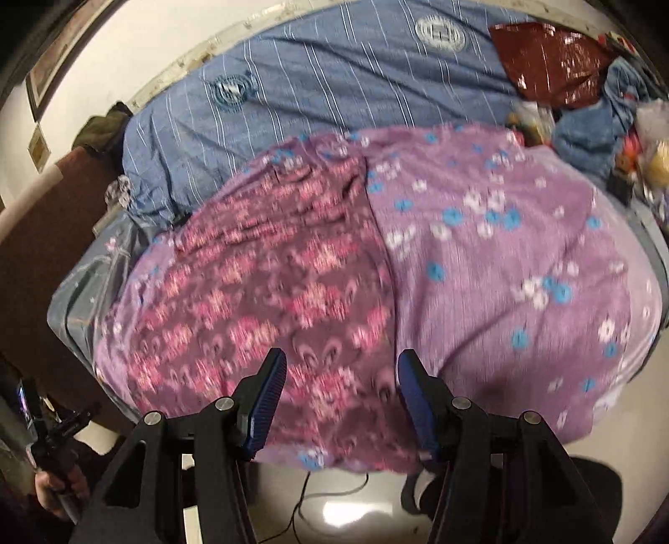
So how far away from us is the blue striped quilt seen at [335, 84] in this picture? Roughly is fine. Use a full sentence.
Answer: The range from the camera to the blue striped quilt seen at [335, 84] is 469 millimetres.
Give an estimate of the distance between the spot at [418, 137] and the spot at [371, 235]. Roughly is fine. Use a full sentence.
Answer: The actual distance between the spot at [418, 137] and the spot at [371, 235] is close to 319 millimetres.
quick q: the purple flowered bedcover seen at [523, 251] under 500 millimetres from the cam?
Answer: Yes.
